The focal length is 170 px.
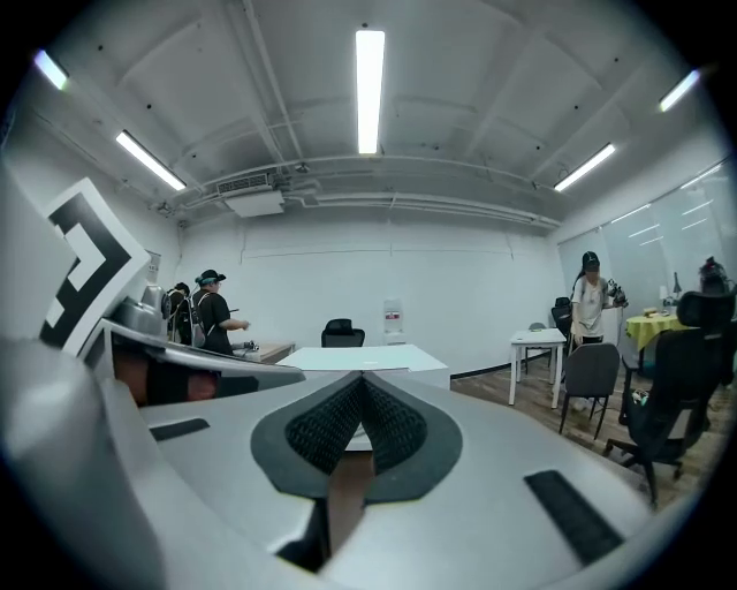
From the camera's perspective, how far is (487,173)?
239.6cm

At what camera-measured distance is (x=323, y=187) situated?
2.438 m

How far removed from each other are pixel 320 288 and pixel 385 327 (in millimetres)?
1118

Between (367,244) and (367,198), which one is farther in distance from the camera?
(367,244)

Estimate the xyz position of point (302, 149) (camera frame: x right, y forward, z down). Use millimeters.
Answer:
(-988, 2129, -2142)

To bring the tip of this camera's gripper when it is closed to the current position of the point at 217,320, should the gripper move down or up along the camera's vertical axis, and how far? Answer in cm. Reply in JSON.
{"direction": "down", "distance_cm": 21.6}

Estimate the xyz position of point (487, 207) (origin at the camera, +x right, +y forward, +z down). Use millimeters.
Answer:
(1930, 2316, -1318)

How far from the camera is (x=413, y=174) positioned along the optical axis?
2.366 metres

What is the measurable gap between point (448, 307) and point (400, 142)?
107.28 inches

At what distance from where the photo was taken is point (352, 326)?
2.502m

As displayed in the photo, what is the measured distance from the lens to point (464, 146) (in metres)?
2.143

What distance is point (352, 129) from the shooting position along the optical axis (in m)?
1.897

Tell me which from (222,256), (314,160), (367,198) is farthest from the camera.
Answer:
(222,256)

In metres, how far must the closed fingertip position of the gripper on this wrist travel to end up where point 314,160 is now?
2.344

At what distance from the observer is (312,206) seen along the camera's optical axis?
239.5cm

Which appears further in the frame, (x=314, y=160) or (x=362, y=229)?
(x=362, y=229)

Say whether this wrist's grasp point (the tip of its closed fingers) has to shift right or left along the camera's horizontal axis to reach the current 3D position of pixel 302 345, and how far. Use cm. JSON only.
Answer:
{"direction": "left", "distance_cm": 97.0}

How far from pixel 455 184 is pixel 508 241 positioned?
150.6 centimetres

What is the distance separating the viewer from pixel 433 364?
1.304 feet

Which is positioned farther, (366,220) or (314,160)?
(366,220)

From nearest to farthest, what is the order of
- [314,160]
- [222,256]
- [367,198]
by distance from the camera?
1. [314,160]
2. [367,198]
3. [222,256]

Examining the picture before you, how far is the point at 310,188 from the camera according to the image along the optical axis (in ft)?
7.296

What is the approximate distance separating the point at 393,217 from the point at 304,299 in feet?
6.400

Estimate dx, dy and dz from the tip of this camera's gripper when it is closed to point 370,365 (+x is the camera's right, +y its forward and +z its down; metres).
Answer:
(0.014, 0.312, 0.138)

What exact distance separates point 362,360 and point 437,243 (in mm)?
2706

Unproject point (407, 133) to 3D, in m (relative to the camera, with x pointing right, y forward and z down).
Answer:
(0.599, 2.063, -2.367)

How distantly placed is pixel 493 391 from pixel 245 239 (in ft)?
14.905
